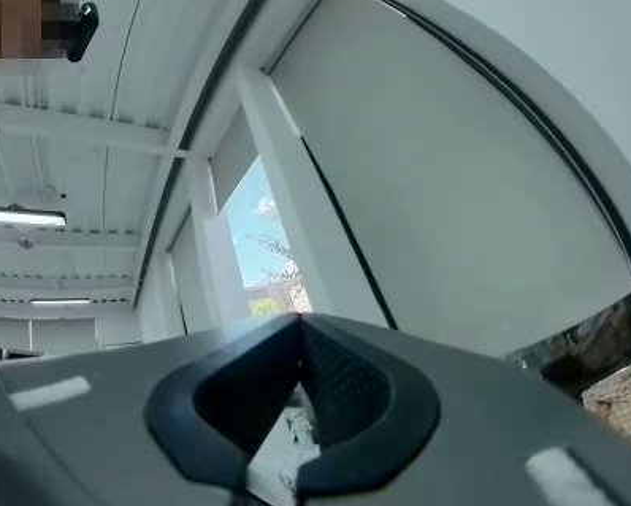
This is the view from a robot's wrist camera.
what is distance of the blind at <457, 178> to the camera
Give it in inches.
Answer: roughly 25.4 inches
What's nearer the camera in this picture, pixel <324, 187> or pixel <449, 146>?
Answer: pixel <449, 146>
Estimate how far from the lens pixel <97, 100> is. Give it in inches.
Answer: roughly 43.2 inches
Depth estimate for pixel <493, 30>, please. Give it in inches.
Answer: roughly 12.0 inches
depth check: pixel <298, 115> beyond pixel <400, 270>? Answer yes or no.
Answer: yes
